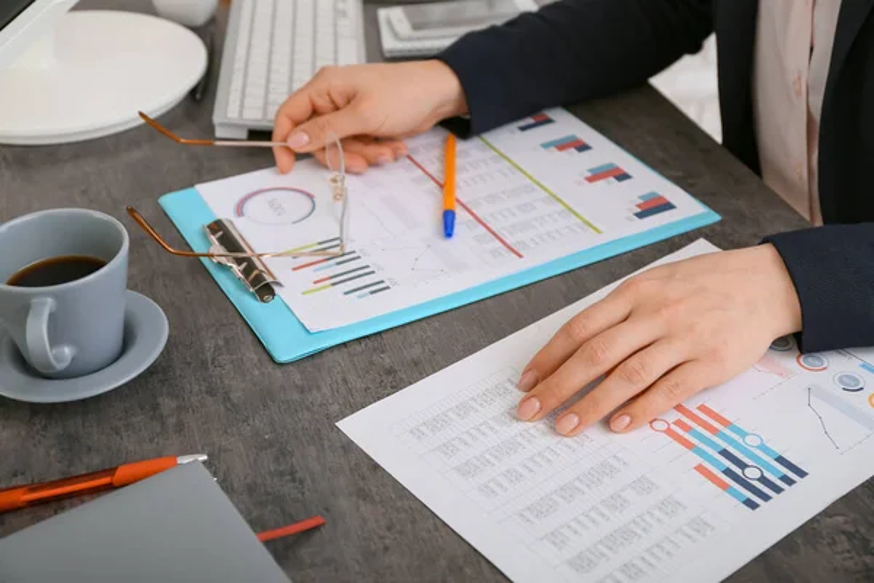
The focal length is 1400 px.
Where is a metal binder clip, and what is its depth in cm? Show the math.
Location: (241, 264)
Endpoints: (210, 223), (273, 299)
Size in pixels = sqrt((273 - 210)^2 + (299 - 223)^2) = 99 px
Actual size: about 5.9 cm
Depth = focal length * actual size / size in pixels = 1400 * 5.9 / 99 = 83.4 cm
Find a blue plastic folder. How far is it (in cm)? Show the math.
Location: (308, 341)
Endpoints: (225, 289), (718, 219)
Size in pixels = sqrt((718 - 225)^2 + (289 - 219)^2) = 498 px
Actual size: about 29.2 cm
Depth = focal length * actual size / size in pixels = 1400 * 29.2 / 498 = 82.1 cm
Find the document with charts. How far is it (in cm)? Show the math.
Location: (402, 214)
Endpoints: (254, 245), (686, 193)
Size in pixels = sqrt((686 - 254)^2 + (245 - 193)^2) = 435 px
Actual size: about 28.0 cm
Depth = focal length * actual size / size in pixels = 1400 * 28.0 / 435 = 90.1 cm
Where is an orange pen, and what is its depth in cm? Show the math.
Location: (449, 188)
Endpoints: (447, 238), (450, 134)
Size in pixels = sqrt((450 - 447)^2 + (238 - 134)^2) = 104 px
Actual size: about 6.7 cm
Depth = focal length * actual size / size in pixels = 1400 * 6.7 / 104 = 90.2 cm
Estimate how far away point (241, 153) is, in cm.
95.7
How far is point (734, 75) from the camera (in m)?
1.036
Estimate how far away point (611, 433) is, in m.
0.753
